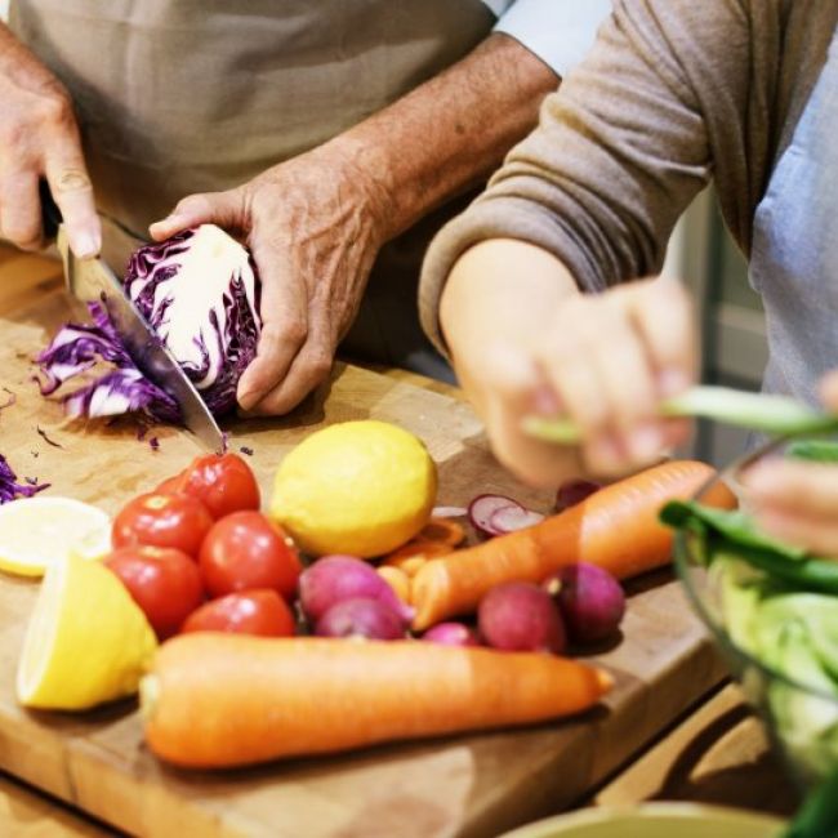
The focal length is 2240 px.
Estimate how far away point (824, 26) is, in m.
1.064
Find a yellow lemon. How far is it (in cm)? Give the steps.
Pixel: (355, 489)
Endpoints: (270, 509), (435, 471)
Size in pixels = sqrt((435 - 270)^2 + (509 - 471)^2) = 169 px
Physical size ≈ 8.0 cm
Depth = focal length * physical size / size in pixels = 2240 * 8.0 / 169 = 106.0 cm
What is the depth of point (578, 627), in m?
0.995
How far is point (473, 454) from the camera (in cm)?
118.4
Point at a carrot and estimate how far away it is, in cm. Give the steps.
Pixel: (342, 695)
Endpoints: (145, 703), (609, 683)
Size in pixels = sqrt((609 - 145)^2 + (703 - 683)^2) = 464 px
Physical size ≈ 19.5 cm
Depth = focal length * physical size / size in pixels = 2240 * 19.5 / 464 = 94.1 cm
